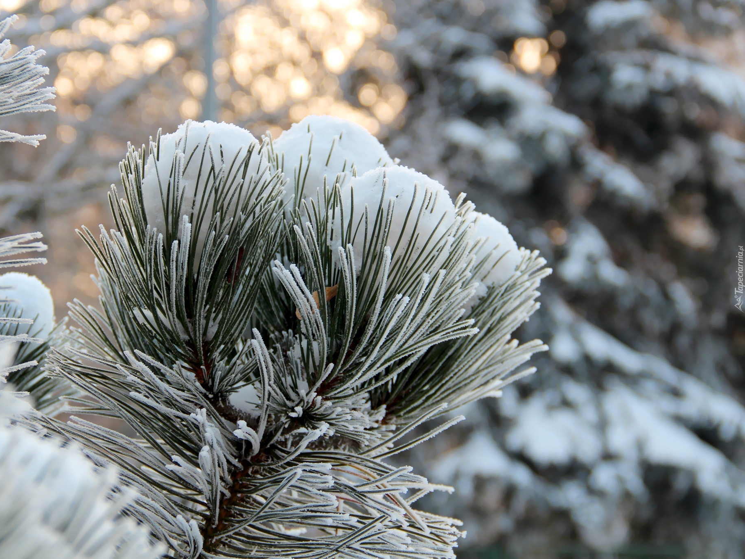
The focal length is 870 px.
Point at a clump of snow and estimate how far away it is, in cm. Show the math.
Position in the image: (198, 174)
Endpoints: (146, 216), (250, 134)
Apparent size = sqrt((250 - 146)**2 + (216 - 134)**2) = 132 px
Real size ~ 5.7 cm
Distance = focal length * real size / apparent size = 870 * 5.7 / 132 = 37.6 cm
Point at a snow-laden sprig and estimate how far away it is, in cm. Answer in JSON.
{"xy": [36, 342], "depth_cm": 43.1}
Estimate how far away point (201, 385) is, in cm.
39.3
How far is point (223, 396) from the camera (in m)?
0.402
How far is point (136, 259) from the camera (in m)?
0.380
